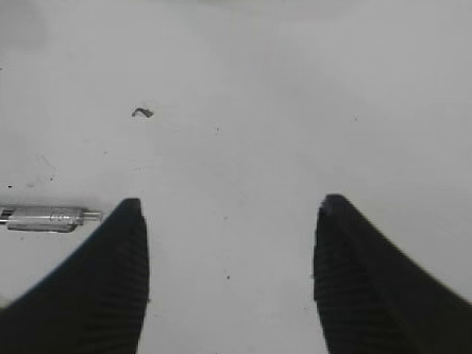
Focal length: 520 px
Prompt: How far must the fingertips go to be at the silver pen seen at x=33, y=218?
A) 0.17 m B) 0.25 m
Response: B) 0.25 m

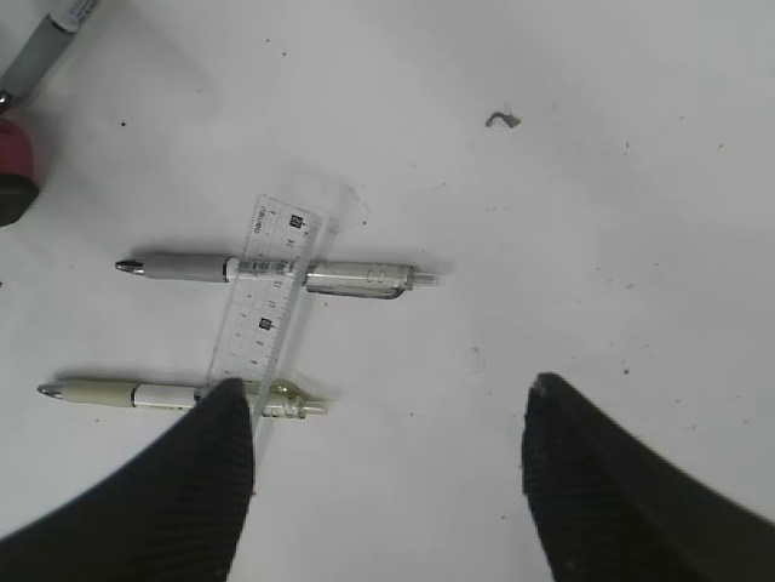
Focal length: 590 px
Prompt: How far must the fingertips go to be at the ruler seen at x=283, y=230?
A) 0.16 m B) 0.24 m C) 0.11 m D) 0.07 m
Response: A) 0.16 m

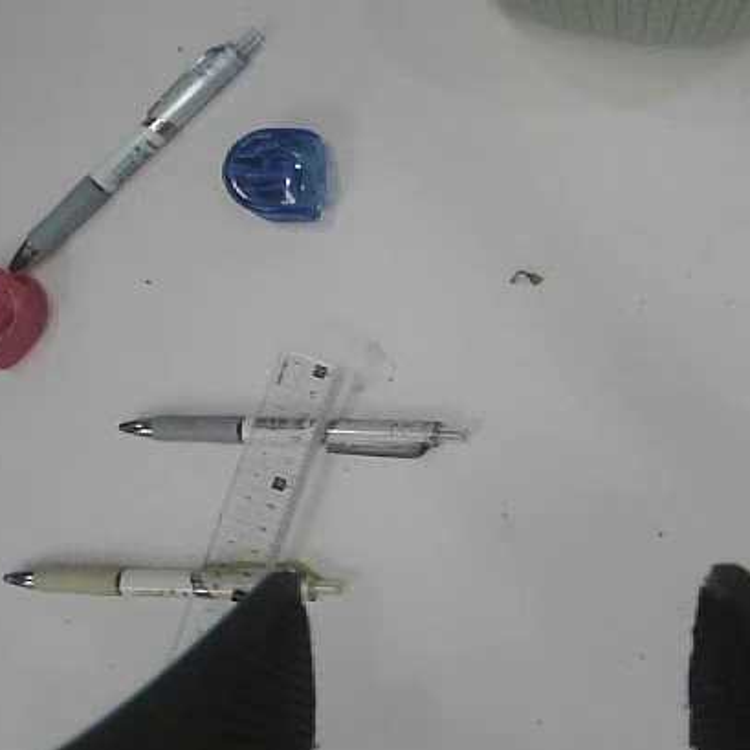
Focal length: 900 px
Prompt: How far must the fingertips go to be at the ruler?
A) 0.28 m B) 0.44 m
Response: A) 0.28 m

